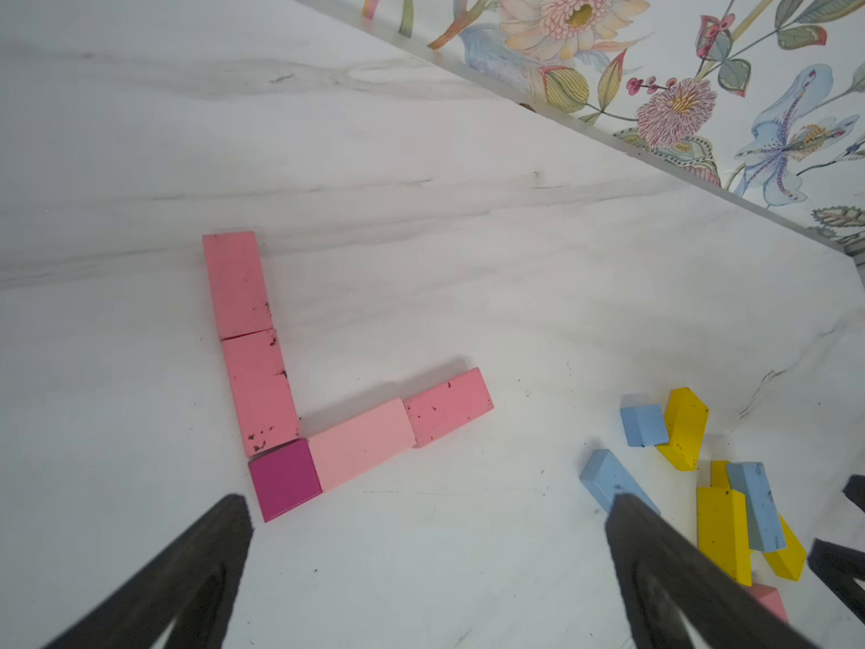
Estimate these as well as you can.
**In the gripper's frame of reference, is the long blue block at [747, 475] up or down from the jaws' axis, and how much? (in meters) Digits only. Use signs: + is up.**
-0.166

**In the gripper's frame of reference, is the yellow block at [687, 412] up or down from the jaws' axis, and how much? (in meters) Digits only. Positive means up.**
-0.136

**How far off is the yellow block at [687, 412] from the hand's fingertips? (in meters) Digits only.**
0.320

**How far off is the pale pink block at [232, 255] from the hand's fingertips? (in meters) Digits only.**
0.188

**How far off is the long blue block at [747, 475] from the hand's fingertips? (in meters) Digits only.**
0.342

